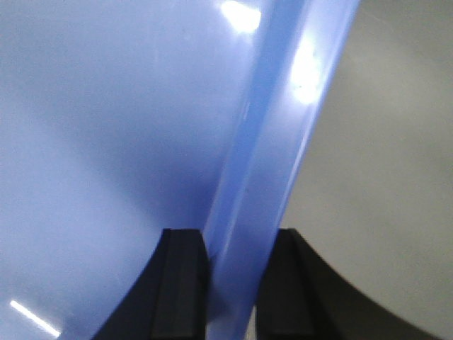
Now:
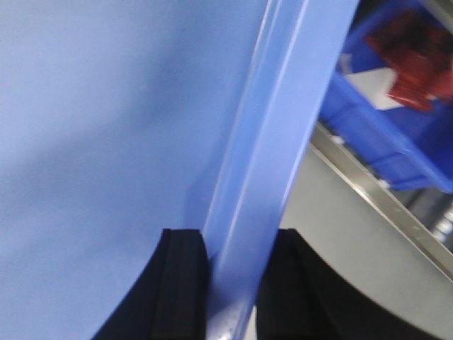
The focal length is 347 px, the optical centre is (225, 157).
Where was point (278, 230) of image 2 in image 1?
on the gripper
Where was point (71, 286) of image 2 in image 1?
[78, 283]
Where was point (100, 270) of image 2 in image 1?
[107, 267]
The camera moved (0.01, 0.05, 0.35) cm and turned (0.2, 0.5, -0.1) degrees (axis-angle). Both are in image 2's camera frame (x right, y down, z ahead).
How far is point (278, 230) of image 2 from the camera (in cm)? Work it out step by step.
In image 1: it moves with the camera, so can't triangulate
Estimated depth ≈ 10.8 cm
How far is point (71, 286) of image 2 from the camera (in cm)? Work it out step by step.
In image 1: (78, 283)
Lens distortion: small
With the camera's turn undone = (78, 283) rotated by (-0.2, -0.5, 0.1) degrees = (74, 285)
Disparity in x = 74 - 71 = 3 px, too small to triangulate
Estimated depth ≈ 17.0 cm
